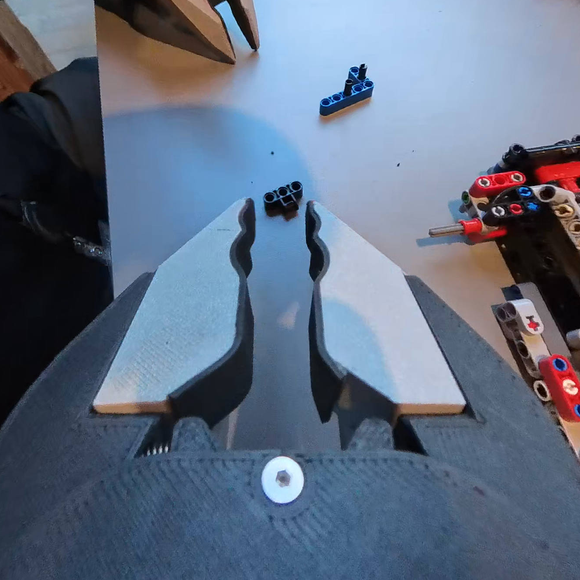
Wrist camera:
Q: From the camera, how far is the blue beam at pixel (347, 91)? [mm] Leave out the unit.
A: 206
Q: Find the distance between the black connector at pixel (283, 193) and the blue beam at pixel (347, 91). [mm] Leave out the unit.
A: 83
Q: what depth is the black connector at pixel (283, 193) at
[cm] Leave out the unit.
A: 19.0
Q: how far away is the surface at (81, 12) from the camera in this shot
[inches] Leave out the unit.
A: 52.9
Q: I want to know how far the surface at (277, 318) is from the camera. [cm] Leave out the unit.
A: 17.2
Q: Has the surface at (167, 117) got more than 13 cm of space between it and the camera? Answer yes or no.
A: yes
